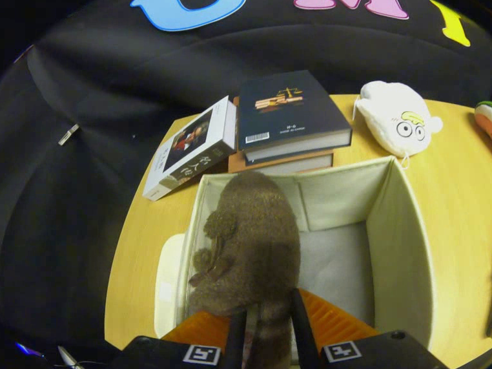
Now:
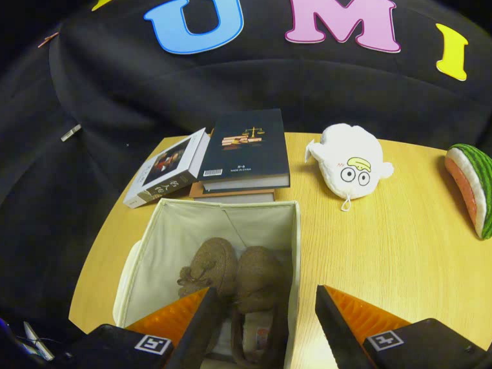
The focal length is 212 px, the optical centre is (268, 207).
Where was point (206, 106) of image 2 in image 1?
[219, 80]
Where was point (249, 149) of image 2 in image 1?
[292, 108]
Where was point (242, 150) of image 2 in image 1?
[284, 110]
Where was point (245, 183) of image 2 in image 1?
[298, 146]
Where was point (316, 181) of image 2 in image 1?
[364, 141]
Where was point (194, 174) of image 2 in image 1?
[231, 145]
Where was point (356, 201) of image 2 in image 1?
[413, 159]
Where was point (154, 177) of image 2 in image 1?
[177, 158]
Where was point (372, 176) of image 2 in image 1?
[426, 130]
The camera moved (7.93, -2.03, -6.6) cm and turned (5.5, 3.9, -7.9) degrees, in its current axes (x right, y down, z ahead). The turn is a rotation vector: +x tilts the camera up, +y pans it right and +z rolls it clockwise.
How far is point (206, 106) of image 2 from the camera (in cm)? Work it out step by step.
In image 1: (219, 80)
Lens distortion: too large to triangulate
Estimated depth ≈ 62.7 cm
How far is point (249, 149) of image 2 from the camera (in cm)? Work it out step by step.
In image 1: (292, 108)
Lens distortion: too large to triangulate
Estimated depth ≈ 40.5 cm
